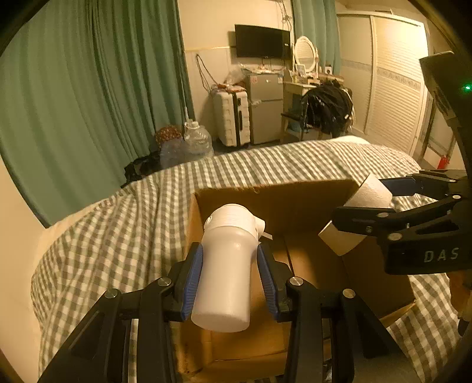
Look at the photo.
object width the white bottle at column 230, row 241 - 2.8 cm
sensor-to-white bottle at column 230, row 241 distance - 10.9 cm
